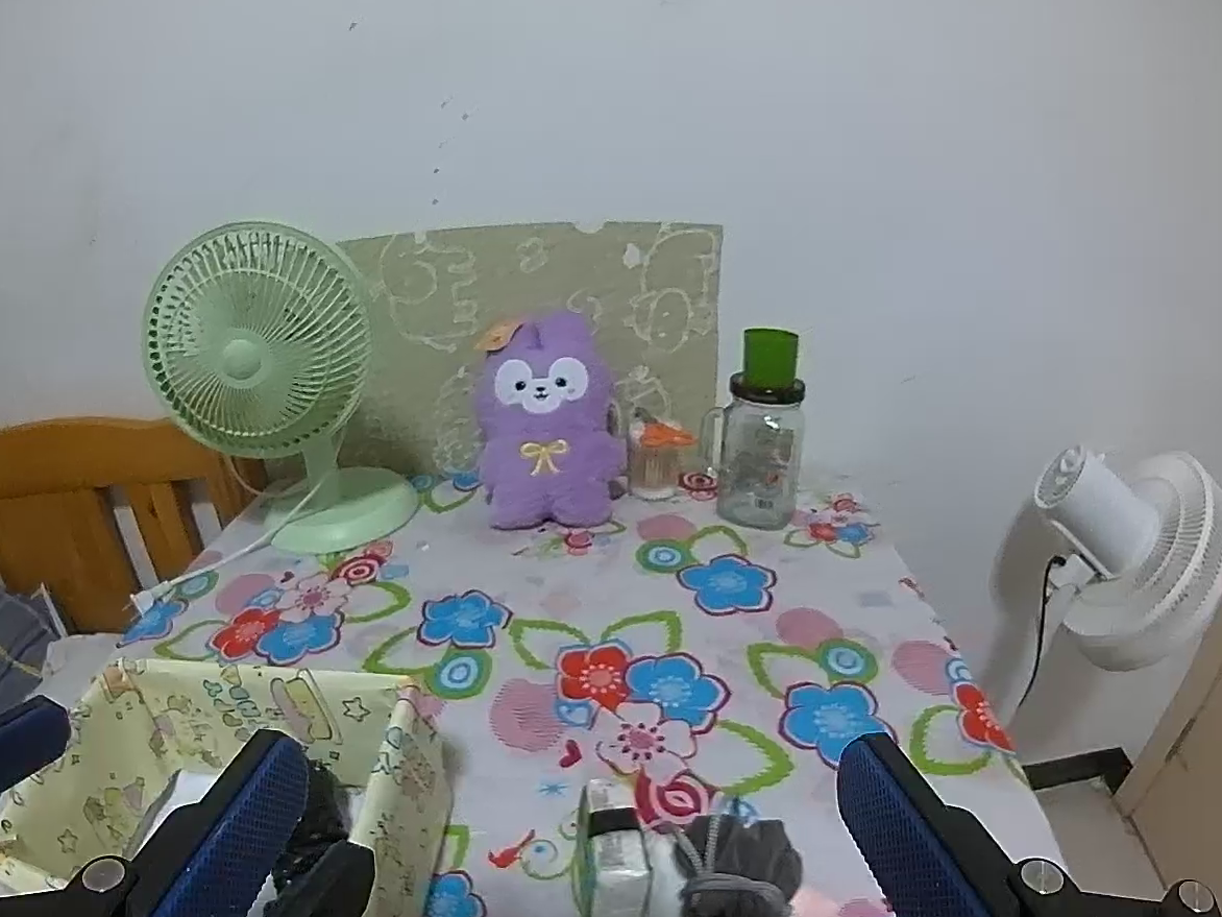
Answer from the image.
Would the gripper, opening to 2.4 inches, be too small for the purple plush toy? Return a boolean.
Answer: True
Where is the cloth at (700,660) relative to the white fan in the image, left or right?
Answer: left
In terms of the image's left and right, which way does the purple plush toy go to reach the white fan?
Answer: right
is the cloth at (700,660) down or up from the purple plush toy in the photo? one word answer
Answer: down
Against the purple plush toy, is the white fan down or up in the picture?
Answer: down
